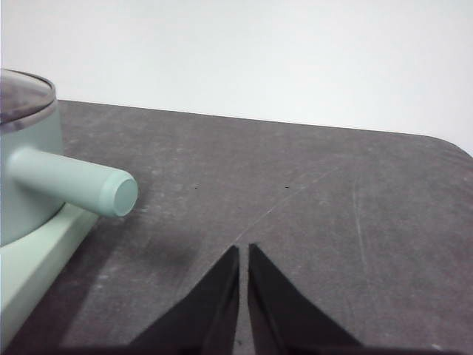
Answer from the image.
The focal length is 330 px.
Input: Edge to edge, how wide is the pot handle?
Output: 2.7 centimetres
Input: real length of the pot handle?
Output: 8.7 centimetres
